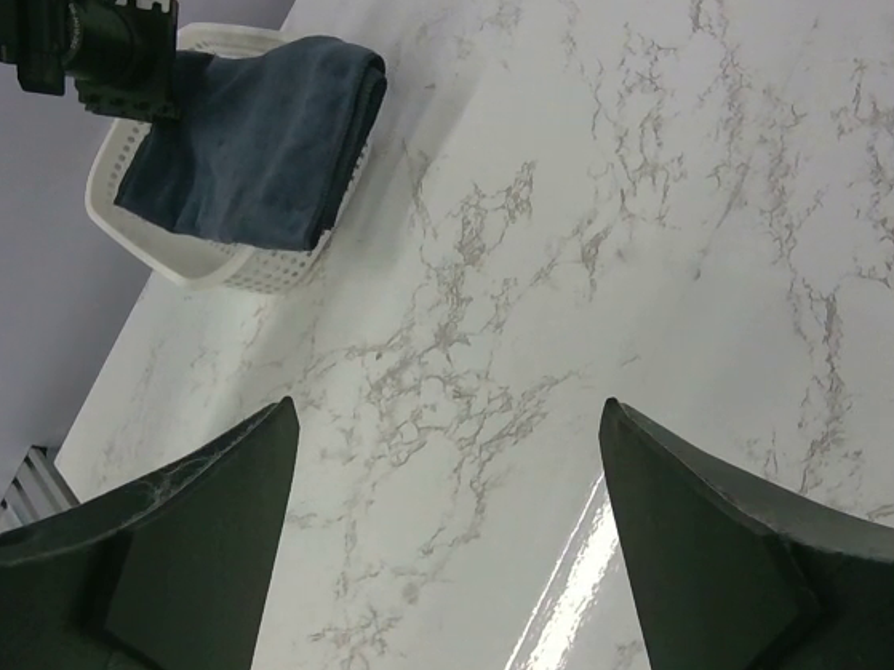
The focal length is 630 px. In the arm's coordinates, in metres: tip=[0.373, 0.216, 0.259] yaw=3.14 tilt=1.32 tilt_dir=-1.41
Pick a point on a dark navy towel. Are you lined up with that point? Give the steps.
Dark navy towel: pixel (253, 170)
Where the gripper would land if it went straight down: (684, 518)
Offset right in the image ~ -0.276 m
Offset up in the image ~ 0.281 m
Image right, in the arm's axes = (cos(yaw), sin(yaw)) = (cos(3.14), sin(3.14)) = (-1.000, 0.002)
Image up, in the arm's axes = (-sin(yaw), cos(yaw)) = (-0.002, -1.000)
Move = offset right * image right + offset up * image up = -0.276 * (-1.000, 0.002) + 0.281 * (-0.002, -1.000) = (0.275, -0.282) m
Target = tip + move = (0.373, 0.216) + (0.275, -0.282) = (0.648, -0.066) m
Length of the move = sqrt(0.275**2 + (-0.282)**2) = 0.394 m
Lined up (within 0.02 m)? 0.394 >= 0.02, so no
